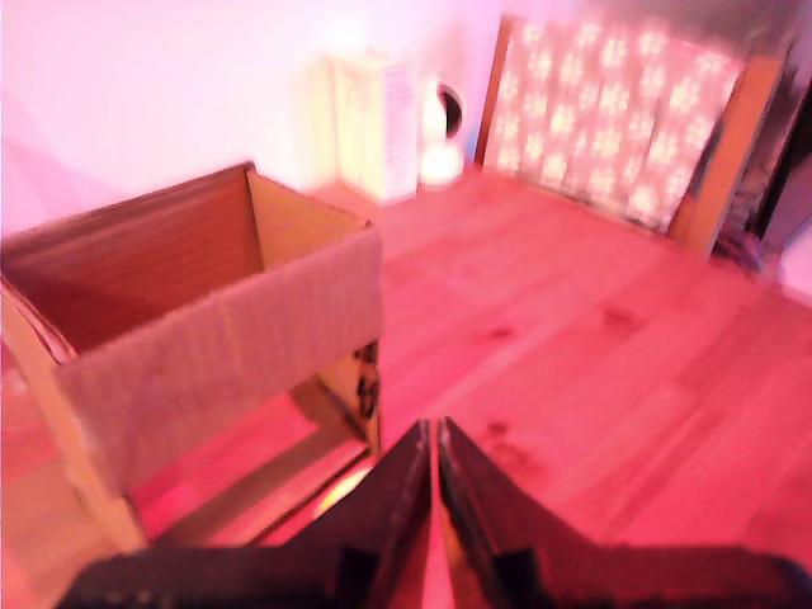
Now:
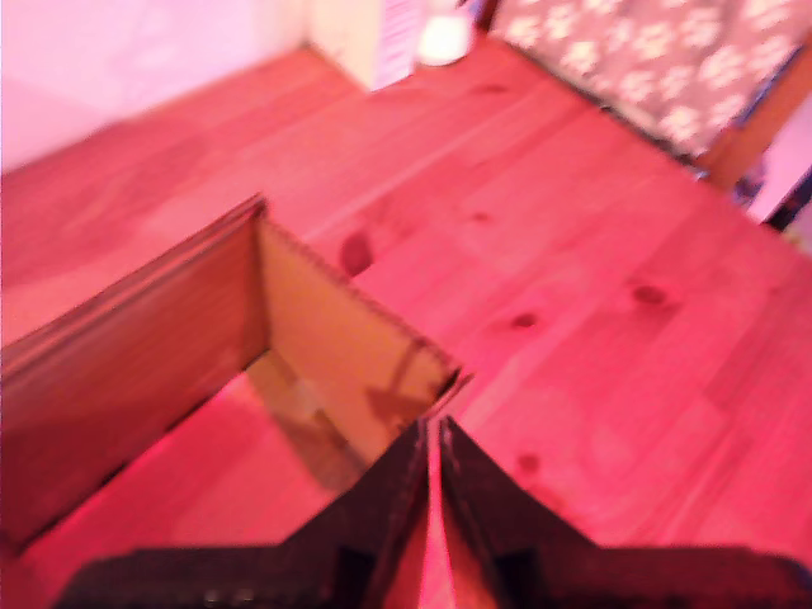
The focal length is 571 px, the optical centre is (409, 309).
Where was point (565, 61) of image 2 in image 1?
[544, 175]
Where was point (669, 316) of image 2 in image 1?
[636, 329]
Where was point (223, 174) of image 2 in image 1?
hidden
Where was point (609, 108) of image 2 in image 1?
[586, 204]
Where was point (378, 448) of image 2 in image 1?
[350, 384]
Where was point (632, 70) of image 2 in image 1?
[596, 168]
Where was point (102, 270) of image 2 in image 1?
hidden
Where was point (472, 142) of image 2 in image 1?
[464, 227]
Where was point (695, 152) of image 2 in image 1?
[663, 222]
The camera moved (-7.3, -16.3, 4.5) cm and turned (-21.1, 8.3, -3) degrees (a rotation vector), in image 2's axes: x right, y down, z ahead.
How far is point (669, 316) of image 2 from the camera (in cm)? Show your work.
Match in image 1: (636, 329)
Lens distortion: small
Corrected for the turn = (636, 329) rotated by (21.1, -8.3, 3) degrees = (557, 125)
Parallax in y = 125 - 316 = -191 px
Pixels from centre = 125 - 309 = -184 px
Depth = (focal length * move down - pixels from centre * move ahead) / parallax = (571 * (-16.3) - (-184) * 4.5) / (-191) = (-9307.3 - (-828)) / (-191) = -8479.3 / (-191) = 44.4 cm
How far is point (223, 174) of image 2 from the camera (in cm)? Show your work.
Match in image 1: hidden, so can't triangulate
Depth ≈ 45.1 cm
